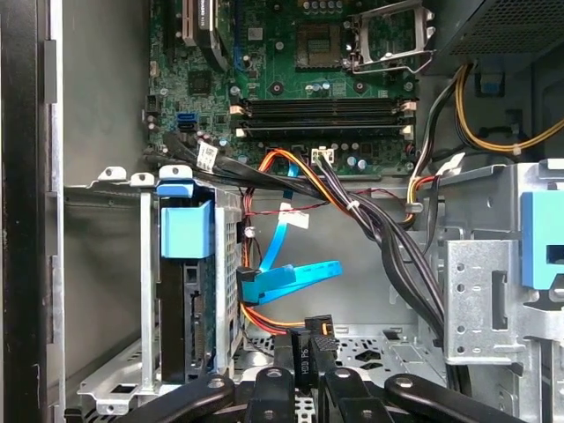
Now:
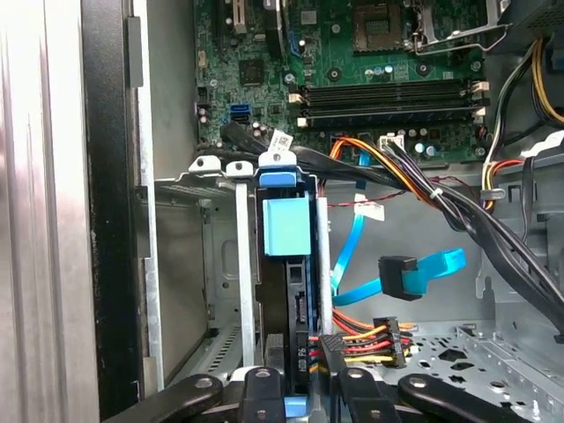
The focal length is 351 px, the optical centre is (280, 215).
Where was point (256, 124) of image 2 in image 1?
[199, 133]
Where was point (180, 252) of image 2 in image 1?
[117, 250]
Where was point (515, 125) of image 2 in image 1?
[444, 143]
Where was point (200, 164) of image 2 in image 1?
[108, 173]
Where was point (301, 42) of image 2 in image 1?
[245, 57]
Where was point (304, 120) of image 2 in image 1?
[241, 131]
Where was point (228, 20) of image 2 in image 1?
[178, 34]
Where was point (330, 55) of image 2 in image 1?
[274, 70]
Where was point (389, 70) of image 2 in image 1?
[327, 86]
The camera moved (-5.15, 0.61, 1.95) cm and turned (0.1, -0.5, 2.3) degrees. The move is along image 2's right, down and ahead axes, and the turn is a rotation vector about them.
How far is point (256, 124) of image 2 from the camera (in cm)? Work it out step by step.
In image 1: (199, 133)
Lens distortion: small
With the camera's turn undone = (199, 133) rotated by (-0.1, 0.5, -2.3) degrees = (199, 137)
Disparity in x = 199 - 256 = -57 px
Pixels from centre = 199 - 280 = -81 px
Depth = (focal length * move right - pixels from centre * move ahead) / disparity = (351 * (-5.15) - (-81) * 1.95) / (-57) = (-1807.65 - (-157.95)) / (-57) = -1649.7 / (-57) = 28.9 cm
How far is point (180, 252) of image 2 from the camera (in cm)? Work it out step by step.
In image 1: (117, 250)
Lens distortion: small
With the camera's turn undone = (117, 250) rotated by (-0.1, 0.5, -2.3) degrees = (122, 257)
Disparity in x = 122 - 180 = -58 px
Pixels from centre = 122 - 280 = -158 px
Depth = (focal length * move right - pixels from centre * move ahead) / disparity = (351 * (-5.15) - (-158) * 1.95) / (-58) = (-1807.65 - (-308.1)) / (-58) = -1499.55 / (-58) = 25.9 cm
